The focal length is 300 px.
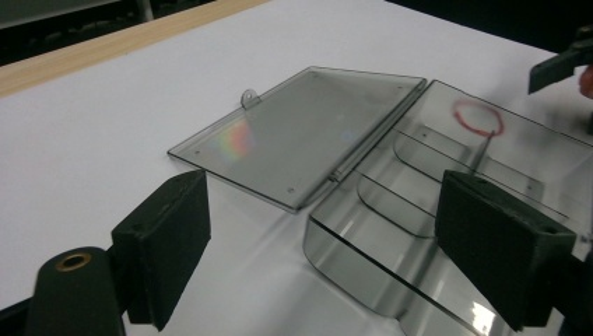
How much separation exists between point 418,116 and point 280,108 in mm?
134

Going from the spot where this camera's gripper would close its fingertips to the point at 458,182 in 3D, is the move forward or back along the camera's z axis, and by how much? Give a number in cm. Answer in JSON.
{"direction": "back", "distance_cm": 2.7}

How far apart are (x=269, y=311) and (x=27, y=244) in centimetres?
14.6

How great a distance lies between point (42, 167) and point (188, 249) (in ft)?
0.662

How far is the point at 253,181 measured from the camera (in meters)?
0.222

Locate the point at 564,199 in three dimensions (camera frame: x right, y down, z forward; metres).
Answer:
(0.212, 0.025, 0.239)

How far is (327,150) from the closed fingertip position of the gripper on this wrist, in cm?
14.0

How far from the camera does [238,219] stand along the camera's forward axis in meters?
0.199

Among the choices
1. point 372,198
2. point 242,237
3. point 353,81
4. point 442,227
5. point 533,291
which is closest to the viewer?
point 533,291

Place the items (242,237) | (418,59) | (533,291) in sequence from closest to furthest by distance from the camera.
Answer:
(533,291), (242,237), (418,59)

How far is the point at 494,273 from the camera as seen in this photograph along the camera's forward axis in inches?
2.91

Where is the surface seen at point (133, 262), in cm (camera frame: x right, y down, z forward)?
(-3.4, 2.0, 6.4)

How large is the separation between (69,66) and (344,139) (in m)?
0.316

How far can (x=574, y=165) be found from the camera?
0.735ft

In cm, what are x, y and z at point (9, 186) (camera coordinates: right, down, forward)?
(-19.1, 1.2, 20.0)

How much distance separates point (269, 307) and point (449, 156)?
0.195 metres

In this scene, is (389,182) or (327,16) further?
(327,16)

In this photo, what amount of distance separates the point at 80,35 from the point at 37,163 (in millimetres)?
1908

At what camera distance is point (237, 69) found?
32.3 centimetres

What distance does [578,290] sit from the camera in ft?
0.198

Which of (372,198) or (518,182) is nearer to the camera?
(372,198)

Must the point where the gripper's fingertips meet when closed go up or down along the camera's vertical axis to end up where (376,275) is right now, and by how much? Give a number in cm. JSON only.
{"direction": "down", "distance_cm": 4.2}

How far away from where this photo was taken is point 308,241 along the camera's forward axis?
0.164 metres

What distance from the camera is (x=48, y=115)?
248 millimetres

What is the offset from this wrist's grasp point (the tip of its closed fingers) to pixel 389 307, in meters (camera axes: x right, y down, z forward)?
(0.037, 0.062, 0.038)

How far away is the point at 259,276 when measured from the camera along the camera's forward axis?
0.573ft

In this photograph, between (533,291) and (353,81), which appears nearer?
(533,291)
